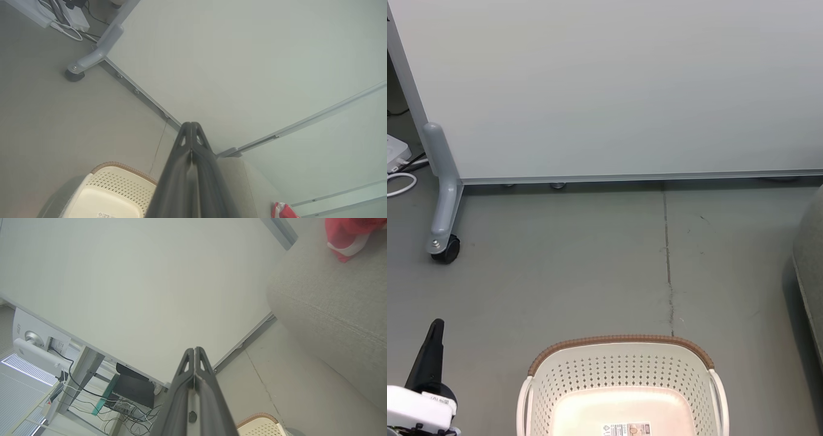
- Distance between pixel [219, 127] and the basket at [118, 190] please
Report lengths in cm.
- Around 59.9cm, point to point.
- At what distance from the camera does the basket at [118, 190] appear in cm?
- 43.6cm, roughly.
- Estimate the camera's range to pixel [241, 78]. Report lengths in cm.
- Its depth is about 68.0cm.
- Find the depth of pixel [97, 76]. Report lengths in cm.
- Looks like 64.6cm.
